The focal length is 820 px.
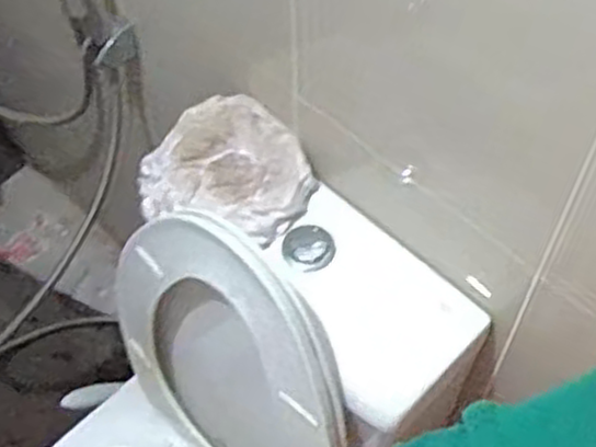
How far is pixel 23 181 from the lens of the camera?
1.722 metres

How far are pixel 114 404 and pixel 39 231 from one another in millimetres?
677

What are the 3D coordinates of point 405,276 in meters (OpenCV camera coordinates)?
(0.110, 0.054, 0.831)

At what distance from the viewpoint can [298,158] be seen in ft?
2.839

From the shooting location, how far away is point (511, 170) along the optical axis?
32.02 inches

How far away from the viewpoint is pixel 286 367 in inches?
30.51

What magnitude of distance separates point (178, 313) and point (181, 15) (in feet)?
1.296

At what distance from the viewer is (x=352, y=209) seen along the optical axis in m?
0.861

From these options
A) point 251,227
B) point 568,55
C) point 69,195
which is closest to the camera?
point 568,55

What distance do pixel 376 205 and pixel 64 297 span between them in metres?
0.823

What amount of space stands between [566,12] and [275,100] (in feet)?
1.008

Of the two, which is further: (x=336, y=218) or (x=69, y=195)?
(x=69, y=195)

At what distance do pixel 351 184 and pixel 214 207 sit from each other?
14.5 centimetres

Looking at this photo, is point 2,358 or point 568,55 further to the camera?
point 2,358

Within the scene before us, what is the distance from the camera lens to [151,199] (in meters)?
0.865

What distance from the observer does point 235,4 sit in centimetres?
109.2

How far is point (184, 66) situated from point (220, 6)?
0.093 m

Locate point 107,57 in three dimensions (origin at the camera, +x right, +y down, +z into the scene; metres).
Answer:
(-0.235, -0.205, 1.024)

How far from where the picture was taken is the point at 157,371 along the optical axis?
0.992 meters

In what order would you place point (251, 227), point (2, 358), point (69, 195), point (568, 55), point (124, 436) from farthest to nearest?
point (69, 195) > point (2, 358) > point (124, 436) > point (251, 227) > point (568, 55)

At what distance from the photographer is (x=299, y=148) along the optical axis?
2.849 feet

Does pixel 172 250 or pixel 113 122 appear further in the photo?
pixel 113 122

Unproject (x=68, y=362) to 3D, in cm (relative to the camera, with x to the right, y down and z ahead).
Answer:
(-40.5, 24.5, 146.4)
